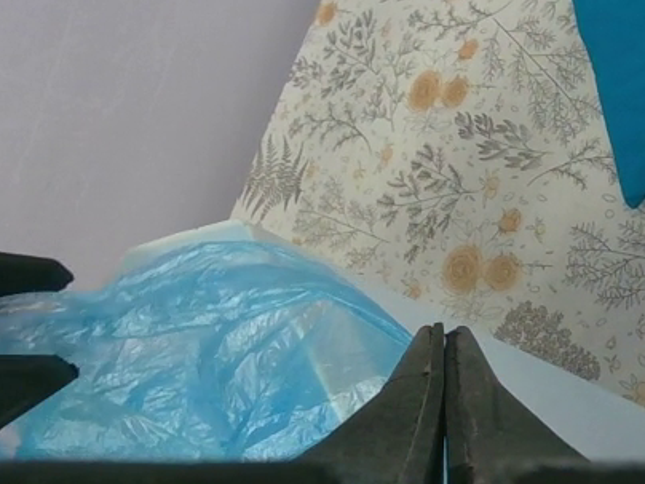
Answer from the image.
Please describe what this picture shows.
The picture shows dark gripper fingers near crinkled, translucent blue plastic, with a botanical-patterned surface, a plain pale surface and a teal item in the upper right corner.

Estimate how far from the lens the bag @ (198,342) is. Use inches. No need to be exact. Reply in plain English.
Its depth is about 9 inches.

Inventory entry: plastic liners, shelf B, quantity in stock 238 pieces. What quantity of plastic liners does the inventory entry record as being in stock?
The inventory entry records 238 pieces in stock.

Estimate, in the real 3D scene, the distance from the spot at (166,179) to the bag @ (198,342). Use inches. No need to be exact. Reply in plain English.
roughly 25 inches

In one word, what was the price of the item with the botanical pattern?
Unknown

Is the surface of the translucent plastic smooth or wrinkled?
Wrinkled

